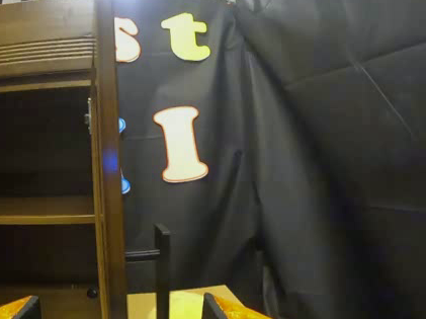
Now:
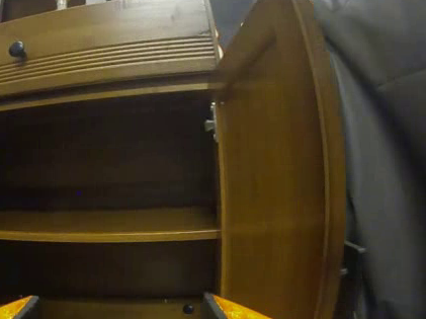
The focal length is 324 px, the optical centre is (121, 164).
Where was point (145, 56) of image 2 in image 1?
[34, 55]
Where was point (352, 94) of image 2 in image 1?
[263, 93]
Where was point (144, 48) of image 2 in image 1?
[34, 47]
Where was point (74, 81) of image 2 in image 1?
out of view
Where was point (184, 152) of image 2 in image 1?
[85, 144]
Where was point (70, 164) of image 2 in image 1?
out of view
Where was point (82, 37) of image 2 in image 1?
out of view
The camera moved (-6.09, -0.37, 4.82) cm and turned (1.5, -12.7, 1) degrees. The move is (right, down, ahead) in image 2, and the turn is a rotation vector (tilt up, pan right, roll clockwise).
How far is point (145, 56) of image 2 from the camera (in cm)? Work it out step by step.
Match in image 1: (34, 55)
Lens distortion: too large to triangulate
Depth ≈ 41.0 cm
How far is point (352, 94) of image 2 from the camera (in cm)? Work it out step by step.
Match in image 1: (263, 93)
Lens distortion: too large to triangulate
Depth ≈ 87.1 cm
